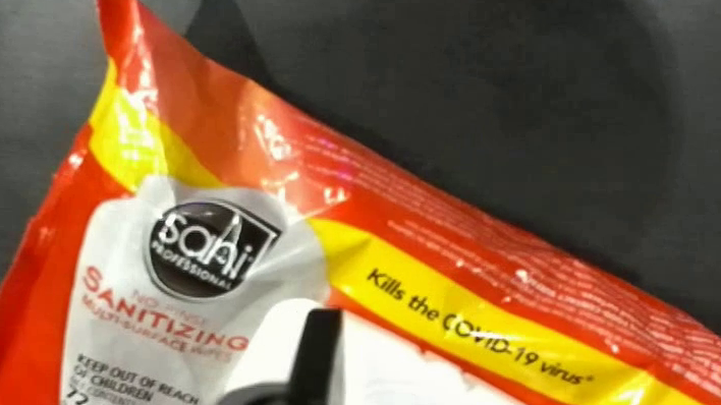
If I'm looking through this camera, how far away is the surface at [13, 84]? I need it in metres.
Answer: About 0.270 metres
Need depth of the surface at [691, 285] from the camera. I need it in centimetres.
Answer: About 25.6 centimetres
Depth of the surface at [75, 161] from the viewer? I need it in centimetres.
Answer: About 23.5 centimetres
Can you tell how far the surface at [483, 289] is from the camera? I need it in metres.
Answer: About 0.221 metres
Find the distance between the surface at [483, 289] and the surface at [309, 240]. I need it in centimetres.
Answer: About 5.4 centimetres
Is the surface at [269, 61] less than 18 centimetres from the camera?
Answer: Nope
